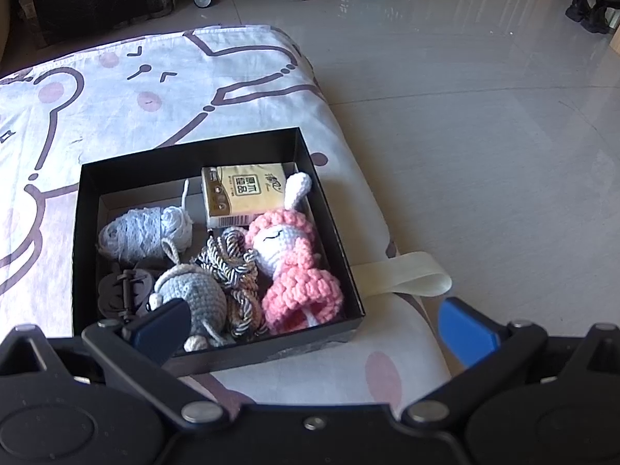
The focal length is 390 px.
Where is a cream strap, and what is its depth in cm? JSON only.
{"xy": [406, 272], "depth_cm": 33.0}
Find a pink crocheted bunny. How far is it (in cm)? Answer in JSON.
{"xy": [295, 256], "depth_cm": 27.3}
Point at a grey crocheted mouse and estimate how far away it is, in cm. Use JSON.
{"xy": [197, 295], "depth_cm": 23.6}
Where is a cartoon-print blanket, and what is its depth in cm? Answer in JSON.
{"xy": [0, 137], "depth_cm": 39.1}
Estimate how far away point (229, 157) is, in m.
0.335
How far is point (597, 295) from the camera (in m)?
0.534
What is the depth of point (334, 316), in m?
0.265
